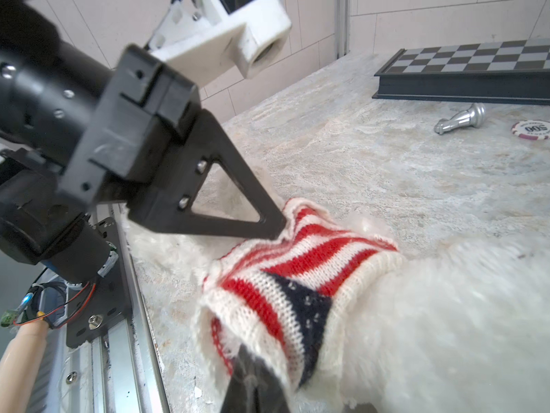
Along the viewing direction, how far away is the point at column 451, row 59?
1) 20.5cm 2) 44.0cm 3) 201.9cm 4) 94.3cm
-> 2
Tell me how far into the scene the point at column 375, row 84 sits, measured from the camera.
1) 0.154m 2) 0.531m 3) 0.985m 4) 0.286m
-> 2
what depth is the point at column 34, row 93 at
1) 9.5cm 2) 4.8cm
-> 1
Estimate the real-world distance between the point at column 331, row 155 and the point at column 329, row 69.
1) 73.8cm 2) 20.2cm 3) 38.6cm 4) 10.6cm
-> 3
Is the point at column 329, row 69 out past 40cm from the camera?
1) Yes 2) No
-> 1
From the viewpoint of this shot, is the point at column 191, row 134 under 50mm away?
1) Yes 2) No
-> 2
